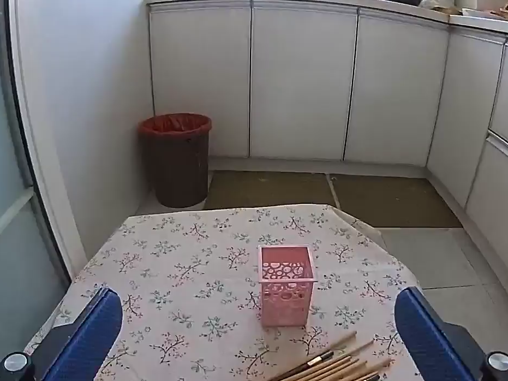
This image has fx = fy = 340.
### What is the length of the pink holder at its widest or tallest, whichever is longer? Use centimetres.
It's 11.9 cm long.

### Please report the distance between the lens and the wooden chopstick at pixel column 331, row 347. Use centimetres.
Close to 43.6 cm.

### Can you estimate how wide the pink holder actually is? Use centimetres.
My estimate is 6.9 cm.

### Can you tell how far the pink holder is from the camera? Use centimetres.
Looks like 42.7 cm.

